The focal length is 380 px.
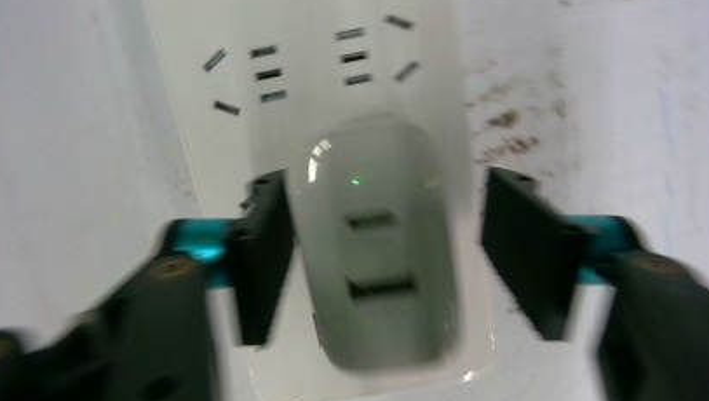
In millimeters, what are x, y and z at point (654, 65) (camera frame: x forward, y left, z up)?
(137, -109, 49)

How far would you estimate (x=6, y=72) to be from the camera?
0.438ft

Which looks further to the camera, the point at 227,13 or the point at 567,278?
the point at 227,13

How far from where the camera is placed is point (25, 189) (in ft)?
0.47

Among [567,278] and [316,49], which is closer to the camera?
[567,278]

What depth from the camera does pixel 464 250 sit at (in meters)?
0.12

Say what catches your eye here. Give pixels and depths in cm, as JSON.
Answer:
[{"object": "white charger", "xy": [377, 243], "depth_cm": 11.4}]

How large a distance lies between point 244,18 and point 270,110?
0.086 ft

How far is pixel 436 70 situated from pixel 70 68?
0.13 meters

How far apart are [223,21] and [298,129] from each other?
3.6 cm

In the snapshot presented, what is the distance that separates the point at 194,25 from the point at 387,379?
0.414 ft

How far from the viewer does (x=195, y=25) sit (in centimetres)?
10.5

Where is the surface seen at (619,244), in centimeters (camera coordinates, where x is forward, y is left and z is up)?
(7.8, -5.4, -0.9)

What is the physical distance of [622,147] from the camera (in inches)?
5.65

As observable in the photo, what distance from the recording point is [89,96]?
0.445 ft

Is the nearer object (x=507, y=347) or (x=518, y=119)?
(x=518, y=119)

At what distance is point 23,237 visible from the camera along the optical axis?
147 mm

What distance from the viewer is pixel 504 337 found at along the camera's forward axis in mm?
160
